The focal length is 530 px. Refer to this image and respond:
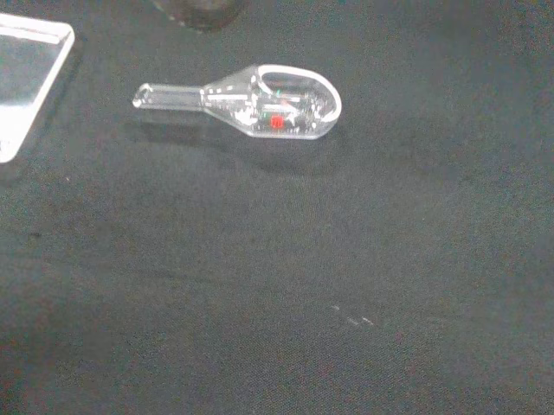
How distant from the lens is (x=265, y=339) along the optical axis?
0.747ft

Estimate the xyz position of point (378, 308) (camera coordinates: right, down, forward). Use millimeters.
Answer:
(45, 46, 241)

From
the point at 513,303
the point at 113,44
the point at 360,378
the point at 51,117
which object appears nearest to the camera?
the point at 360,378

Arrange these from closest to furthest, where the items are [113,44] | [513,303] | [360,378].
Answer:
[360,378]
[513,303]
[113,44]

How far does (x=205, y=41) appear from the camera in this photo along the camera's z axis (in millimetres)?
325

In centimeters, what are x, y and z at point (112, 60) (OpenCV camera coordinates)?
(-9.7, -8.5, 30.7)

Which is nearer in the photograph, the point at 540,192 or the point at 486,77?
the point at 540,192

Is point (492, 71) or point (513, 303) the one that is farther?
point (492, 71)

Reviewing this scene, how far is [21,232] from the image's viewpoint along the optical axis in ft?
0.801

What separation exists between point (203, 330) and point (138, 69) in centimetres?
16.2

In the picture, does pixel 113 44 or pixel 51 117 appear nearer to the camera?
pixel 51 117

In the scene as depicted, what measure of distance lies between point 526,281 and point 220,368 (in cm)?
15.1

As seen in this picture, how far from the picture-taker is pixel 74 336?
0.723ft

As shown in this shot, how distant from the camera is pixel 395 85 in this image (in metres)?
0.320

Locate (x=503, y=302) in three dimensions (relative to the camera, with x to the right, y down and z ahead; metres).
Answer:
(0.104, 0.044, 0.249)

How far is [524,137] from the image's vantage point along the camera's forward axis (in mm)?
307

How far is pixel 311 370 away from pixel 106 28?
23.5 centimetres

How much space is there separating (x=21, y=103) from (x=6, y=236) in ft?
0.271

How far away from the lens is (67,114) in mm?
283

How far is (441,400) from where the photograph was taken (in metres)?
0.221

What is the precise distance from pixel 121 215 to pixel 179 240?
0.031m

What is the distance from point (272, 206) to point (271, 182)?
14 mm

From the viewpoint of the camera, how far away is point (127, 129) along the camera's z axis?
11.10 inches
